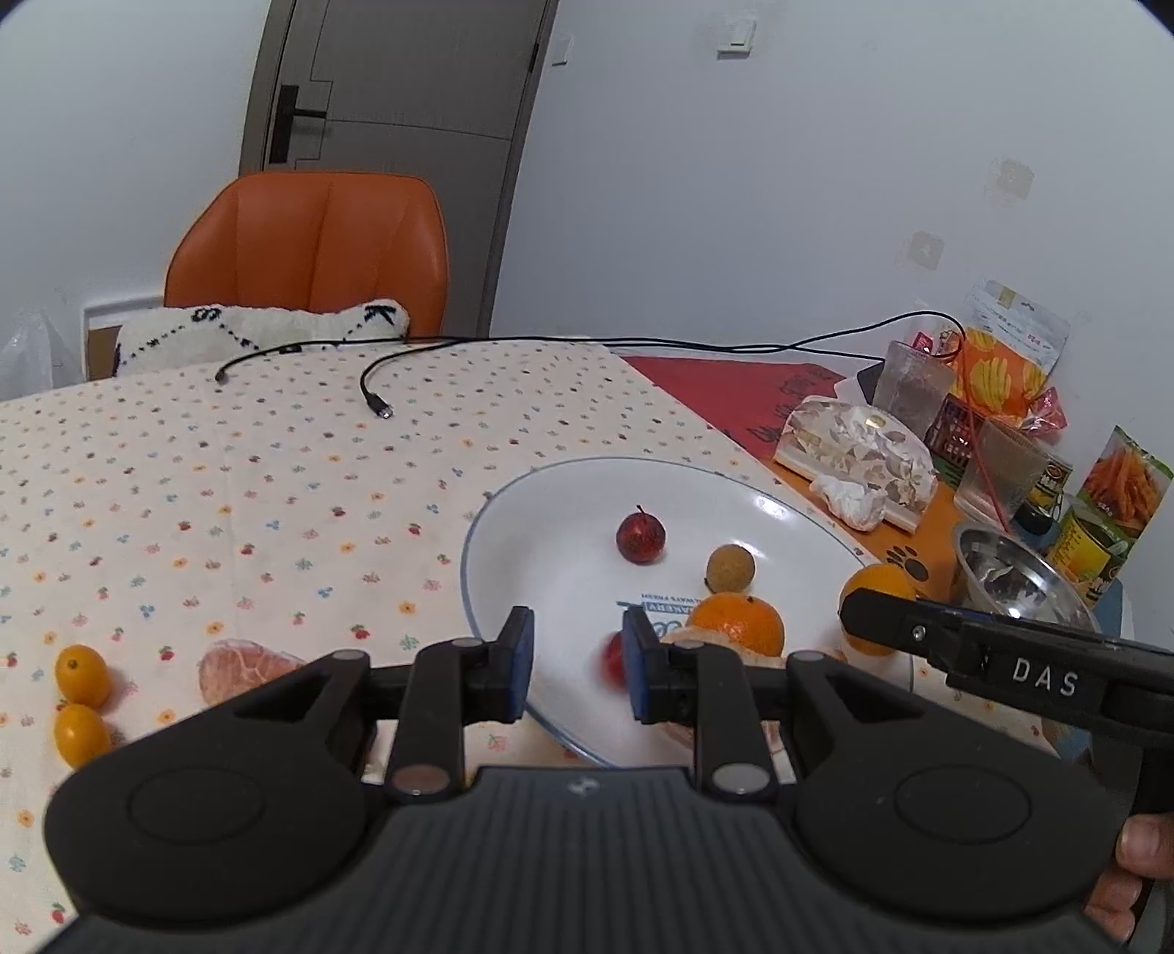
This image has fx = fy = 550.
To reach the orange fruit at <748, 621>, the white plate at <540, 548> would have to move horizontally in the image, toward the right.
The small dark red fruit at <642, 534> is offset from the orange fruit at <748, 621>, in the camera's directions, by 3.7 cm to the left, 3.1 cm up and 6.6 cm forward.
